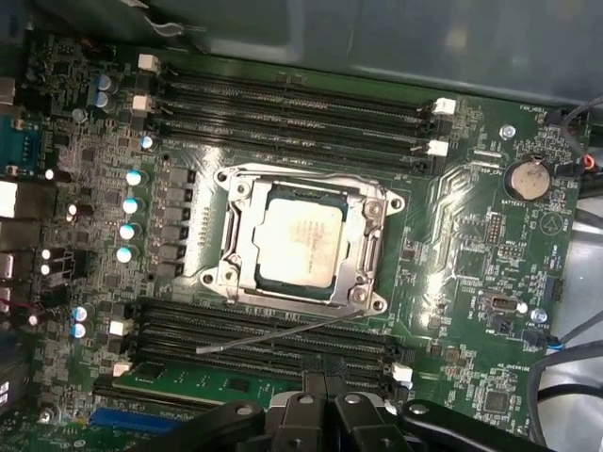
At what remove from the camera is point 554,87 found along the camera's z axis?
0.18 m

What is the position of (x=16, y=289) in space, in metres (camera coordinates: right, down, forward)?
(-0.154, 0.032, 0.199)

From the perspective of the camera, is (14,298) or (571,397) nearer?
(14,298)

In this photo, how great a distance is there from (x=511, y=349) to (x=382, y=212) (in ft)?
0.35

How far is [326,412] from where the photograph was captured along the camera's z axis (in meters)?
0.11

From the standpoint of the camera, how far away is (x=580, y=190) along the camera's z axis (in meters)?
0.21

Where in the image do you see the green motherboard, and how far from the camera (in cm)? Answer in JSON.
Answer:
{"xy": [452, 245], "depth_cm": 20.4}

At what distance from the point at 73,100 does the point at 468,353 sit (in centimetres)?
26.1

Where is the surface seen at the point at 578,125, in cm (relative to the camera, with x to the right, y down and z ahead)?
(14.8, -5.6, 19.7)

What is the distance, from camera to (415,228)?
204 millimetres

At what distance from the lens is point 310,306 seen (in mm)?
205

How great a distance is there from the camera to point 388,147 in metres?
0.20

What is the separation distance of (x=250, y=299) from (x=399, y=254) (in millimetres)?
86

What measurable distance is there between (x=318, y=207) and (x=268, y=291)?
54 millimetres

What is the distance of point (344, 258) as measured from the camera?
199mm

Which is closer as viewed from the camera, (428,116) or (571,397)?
(428,116)

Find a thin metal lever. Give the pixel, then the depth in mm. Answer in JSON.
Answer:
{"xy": [273, 335], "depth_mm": 207}

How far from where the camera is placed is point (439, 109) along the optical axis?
18.3 cm

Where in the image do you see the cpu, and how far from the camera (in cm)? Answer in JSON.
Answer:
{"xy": [300, 235], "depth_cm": 19.7}
